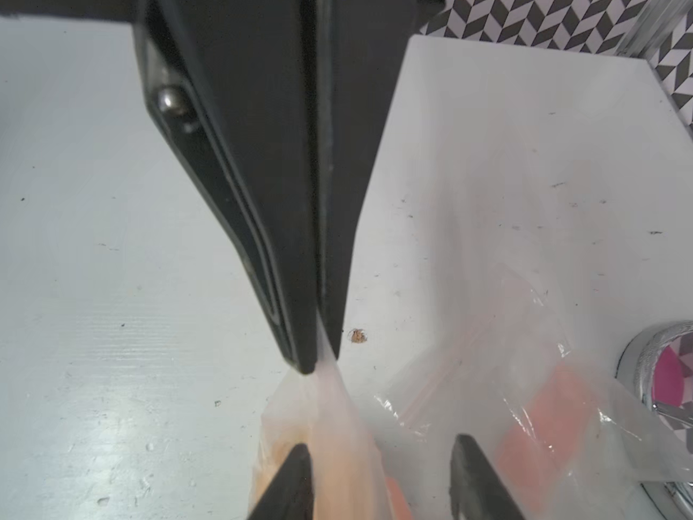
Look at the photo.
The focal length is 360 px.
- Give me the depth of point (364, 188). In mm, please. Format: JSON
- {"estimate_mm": 88}
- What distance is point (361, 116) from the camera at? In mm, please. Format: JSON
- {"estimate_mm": 79}
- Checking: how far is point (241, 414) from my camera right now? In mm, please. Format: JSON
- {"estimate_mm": 229}
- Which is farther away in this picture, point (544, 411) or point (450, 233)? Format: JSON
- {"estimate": "point (450, 233)"}
